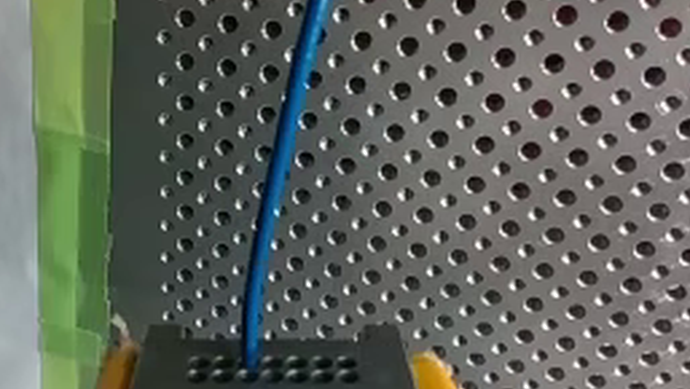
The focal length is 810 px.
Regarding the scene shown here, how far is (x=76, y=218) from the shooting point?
0.426m

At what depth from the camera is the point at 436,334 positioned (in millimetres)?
428

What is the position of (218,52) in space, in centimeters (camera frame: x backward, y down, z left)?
(-37.3, -6.5, 5.8)

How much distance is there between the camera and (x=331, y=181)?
1.297ft

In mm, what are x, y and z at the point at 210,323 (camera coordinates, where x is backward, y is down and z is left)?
(-448, 73, 75)

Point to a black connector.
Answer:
(275, 382)

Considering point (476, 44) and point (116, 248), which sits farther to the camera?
point (116, 248)

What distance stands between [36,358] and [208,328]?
121mm

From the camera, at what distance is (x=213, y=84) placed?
0.380 metres

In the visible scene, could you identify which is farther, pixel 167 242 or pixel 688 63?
pixel 167 242

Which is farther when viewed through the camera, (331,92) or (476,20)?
(331,92)

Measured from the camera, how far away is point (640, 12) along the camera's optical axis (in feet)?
1.125

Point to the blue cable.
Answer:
[288, 146]

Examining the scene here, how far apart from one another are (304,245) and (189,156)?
7.4 centimetres

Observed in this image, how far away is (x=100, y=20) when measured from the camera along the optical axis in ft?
1.224

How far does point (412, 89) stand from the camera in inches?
14.53

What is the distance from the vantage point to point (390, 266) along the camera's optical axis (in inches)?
16.35

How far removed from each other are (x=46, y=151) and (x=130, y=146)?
48 mm
